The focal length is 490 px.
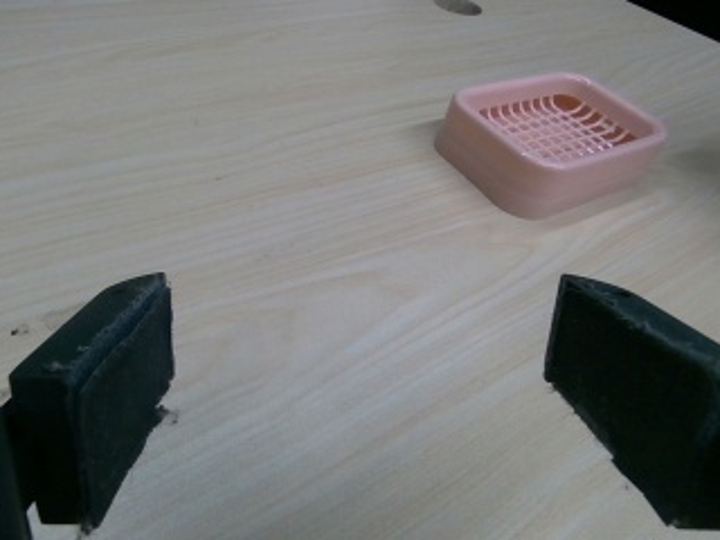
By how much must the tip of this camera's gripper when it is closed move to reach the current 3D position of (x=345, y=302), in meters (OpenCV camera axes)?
(-0.006, 0.007, 0.101)

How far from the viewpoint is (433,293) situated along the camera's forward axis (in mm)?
229

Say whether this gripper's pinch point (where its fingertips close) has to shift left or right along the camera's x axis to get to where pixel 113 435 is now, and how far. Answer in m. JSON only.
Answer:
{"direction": "left", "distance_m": 0.036}

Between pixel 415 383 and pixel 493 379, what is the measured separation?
0.112 feet

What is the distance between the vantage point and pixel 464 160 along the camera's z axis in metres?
0.292

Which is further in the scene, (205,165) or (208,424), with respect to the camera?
(205,165)

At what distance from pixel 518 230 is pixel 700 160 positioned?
0.609 ft

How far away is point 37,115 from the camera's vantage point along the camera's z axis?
0.846 ft

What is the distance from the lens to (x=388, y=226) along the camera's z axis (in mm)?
253

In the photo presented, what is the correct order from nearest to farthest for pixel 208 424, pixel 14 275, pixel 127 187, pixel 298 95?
1. pixel 208 424
2. pixel 14 275
3. pixel 127 187
4. pixel 298 95

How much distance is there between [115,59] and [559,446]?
1.106ft

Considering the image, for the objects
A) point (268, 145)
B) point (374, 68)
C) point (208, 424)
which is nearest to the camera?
point (208, 424)

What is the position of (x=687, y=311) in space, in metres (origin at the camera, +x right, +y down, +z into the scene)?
(0.160, 0.021, 0.254)

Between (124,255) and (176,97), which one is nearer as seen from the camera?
(124,255)

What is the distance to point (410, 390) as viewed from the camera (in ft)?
0.632

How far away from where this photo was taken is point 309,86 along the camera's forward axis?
333 mm

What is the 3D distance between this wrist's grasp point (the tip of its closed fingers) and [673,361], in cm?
6.1

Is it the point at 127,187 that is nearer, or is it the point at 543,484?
the point at 543,484

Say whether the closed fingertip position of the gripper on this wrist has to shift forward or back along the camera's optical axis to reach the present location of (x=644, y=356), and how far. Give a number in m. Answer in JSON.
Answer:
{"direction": "back", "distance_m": 0.035}

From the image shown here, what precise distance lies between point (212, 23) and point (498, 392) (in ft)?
1.116

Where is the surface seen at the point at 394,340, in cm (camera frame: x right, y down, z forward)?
(1.4, 3.0, 20.7)

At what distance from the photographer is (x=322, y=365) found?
0.630 ft

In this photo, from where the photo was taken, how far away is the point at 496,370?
207mm

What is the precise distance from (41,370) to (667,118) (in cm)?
45.7

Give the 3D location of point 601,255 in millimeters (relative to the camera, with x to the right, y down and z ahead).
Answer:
(127, -8, 270)

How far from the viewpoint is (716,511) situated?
2.89 inches

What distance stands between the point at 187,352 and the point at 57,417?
12.7 cm
